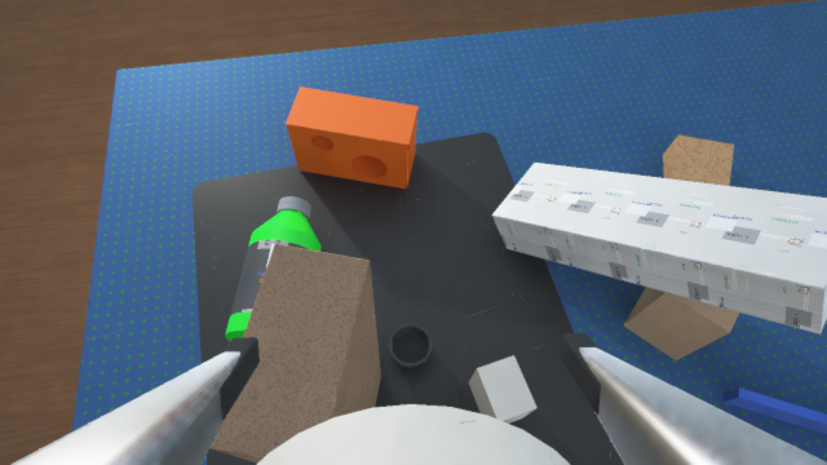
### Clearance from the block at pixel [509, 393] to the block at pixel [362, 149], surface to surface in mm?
204 mm.

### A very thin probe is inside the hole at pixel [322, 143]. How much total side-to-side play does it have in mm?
22 mm.

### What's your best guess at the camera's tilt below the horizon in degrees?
62 degrees.

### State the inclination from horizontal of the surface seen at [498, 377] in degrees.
0 degrees.

